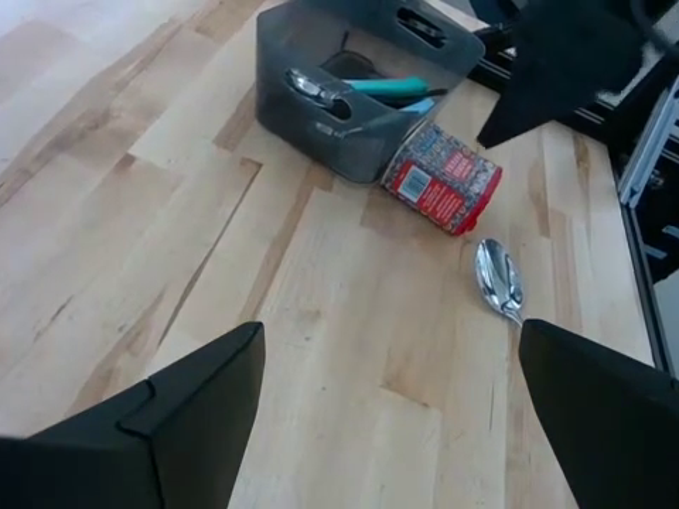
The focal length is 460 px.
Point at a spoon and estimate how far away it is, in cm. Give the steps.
Pixel: (500, 280)
Endpoints: (484, 239), (512, 322)
Span in pixels = sqrt((512 - 484)^2 + (322 - 239)^2) = 88 px
Actual span ≈ 6.9 cm
Distance from the camera = focal length * actual span / span in pixels = 460 * 6.9 / 88 = 36.1 cm
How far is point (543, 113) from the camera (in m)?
0.269
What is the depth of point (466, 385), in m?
0.308
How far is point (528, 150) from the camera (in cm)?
51.0
